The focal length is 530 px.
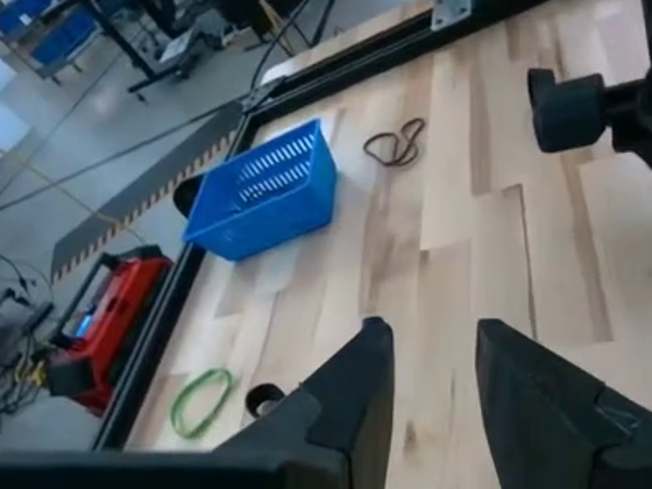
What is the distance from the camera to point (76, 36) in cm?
569.8

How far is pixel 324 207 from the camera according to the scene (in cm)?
50.8

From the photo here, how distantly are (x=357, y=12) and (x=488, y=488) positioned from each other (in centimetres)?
321.2

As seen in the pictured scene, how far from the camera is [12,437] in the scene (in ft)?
7.634

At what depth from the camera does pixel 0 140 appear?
5466 millimetres

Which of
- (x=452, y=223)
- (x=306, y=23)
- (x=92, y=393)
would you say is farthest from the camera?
(x=306, y=23)

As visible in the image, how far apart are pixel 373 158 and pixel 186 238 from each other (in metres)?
0.202

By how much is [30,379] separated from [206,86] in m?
2.316

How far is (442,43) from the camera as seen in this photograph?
0.623 m

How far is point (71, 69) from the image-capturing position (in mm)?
6151

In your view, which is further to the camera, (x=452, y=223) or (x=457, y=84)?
(x=457, y=84)

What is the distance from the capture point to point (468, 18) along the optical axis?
23.51 inches

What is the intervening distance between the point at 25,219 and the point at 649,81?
180.37 inches

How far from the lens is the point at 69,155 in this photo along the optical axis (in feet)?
15.454

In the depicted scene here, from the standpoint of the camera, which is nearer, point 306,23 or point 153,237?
point 153,237

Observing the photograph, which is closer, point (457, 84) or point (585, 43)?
point (585, 43)

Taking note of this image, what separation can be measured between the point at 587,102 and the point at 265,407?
29.7 cm

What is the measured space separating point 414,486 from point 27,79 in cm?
652.5

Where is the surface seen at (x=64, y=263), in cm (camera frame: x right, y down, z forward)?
(-149.0, 10.9, 324.1)

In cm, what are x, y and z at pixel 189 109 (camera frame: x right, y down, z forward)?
(-93.0, -93.8, 381.5)

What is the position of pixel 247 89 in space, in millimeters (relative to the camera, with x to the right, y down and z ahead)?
(-491, -990, 3475)

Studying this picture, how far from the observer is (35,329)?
2.902 meters

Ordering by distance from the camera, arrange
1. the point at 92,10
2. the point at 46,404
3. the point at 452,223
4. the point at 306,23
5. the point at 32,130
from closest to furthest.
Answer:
the point at 452,223, the point at 46,404, the point at 306,23, the point at 92,10, the point at 32,130
